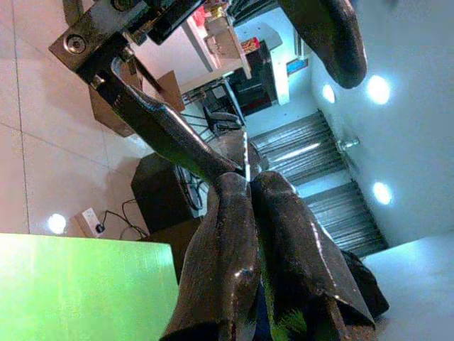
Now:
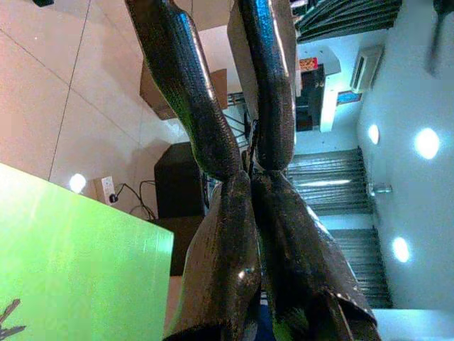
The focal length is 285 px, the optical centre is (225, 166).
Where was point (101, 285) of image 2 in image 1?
[117, 314]
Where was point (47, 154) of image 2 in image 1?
[19, 205]
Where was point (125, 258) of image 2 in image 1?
[132, 282]
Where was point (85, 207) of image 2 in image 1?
[79, 247]
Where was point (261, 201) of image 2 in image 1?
on the gripper
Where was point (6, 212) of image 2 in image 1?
[5, 277]
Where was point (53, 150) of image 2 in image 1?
[24, 199]
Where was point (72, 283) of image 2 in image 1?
[89, 321]
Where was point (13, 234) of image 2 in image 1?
[19, 294]
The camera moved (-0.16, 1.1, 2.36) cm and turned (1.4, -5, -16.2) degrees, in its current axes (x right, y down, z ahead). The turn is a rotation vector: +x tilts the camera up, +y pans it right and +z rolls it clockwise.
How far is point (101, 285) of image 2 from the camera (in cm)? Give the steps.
Same point in image 1: (117, 314)
Lens distortion: small
Corrected for the turn = (117, 314) rotated by (-1.4, 5, 16.2) degrees = (107, 286)
Parallax in x = 107 - 101 = 6 px, too small to triangulate
Depth: about 43.9 cm
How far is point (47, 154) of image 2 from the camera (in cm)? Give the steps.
Same point in image 1: (19, 205)
Lens distortion: small
Corrected for the turn = (19, 205) rotated by (-1.4, 5, 16.2) degrees = (51, 157)
Parallax in x = 51 - 47 = 4 px, too small to triangulate
Depth: about 98.9 cm
